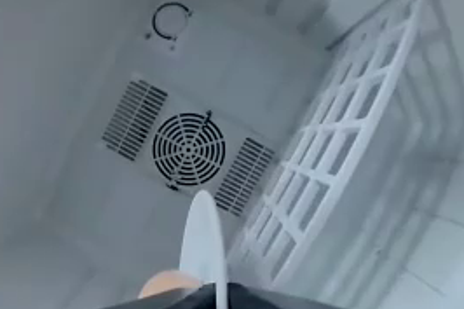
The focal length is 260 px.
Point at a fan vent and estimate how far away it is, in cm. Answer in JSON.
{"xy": [191, 145], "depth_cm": 29.0}
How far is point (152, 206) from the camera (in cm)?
29.9
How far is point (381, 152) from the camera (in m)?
0.30
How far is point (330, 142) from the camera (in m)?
0.16
